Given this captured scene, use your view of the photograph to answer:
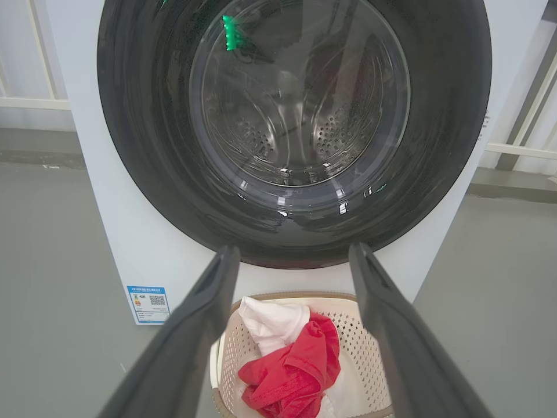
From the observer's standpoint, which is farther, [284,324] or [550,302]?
[550,302]

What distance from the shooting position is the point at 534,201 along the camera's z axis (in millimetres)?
1338

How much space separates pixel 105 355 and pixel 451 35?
75.8cm

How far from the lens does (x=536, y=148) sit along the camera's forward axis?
49.78 inches

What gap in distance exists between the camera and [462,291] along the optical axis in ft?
2.63

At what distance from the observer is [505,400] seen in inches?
20.78

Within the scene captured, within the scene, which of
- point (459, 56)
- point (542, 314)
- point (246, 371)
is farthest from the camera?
point (542, 314)

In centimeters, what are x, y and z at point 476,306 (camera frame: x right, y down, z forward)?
(58.2, 28.6, 75.5)

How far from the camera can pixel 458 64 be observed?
0.35m

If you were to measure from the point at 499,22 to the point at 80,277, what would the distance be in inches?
35.24

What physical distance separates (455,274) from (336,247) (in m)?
0.64

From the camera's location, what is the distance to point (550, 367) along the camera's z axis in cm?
60.4

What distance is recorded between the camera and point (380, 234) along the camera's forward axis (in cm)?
46.4

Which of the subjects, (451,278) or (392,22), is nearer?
(392,22)

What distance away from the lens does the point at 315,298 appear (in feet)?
1.77

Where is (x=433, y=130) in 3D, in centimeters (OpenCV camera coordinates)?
(22.6, -11.4, 39.2)

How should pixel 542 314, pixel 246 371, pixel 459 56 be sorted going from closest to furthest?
pixel 459 56, pixel 246 371, pixel 542 314

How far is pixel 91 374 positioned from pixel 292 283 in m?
0.39

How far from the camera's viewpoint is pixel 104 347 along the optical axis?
54.4 centimetres

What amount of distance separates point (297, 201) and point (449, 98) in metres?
0.27

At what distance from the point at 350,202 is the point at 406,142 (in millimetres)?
128

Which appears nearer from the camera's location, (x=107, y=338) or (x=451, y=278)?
(x=107, y=338)

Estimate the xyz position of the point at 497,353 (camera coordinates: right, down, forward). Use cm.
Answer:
(54.9, 36.3, 62.5)
